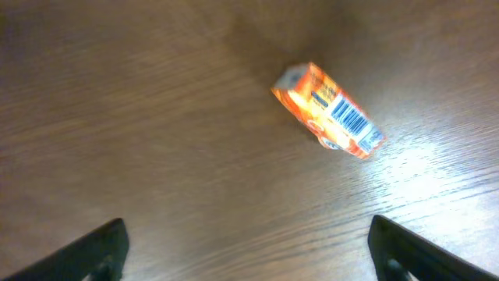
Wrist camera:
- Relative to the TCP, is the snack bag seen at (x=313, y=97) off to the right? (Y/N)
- Y
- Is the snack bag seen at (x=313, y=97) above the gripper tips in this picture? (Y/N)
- Y
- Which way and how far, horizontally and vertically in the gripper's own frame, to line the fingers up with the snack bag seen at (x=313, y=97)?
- right: 0.039m, then up: 0.028m
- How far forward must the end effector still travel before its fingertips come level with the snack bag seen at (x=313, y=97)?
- 0.081m
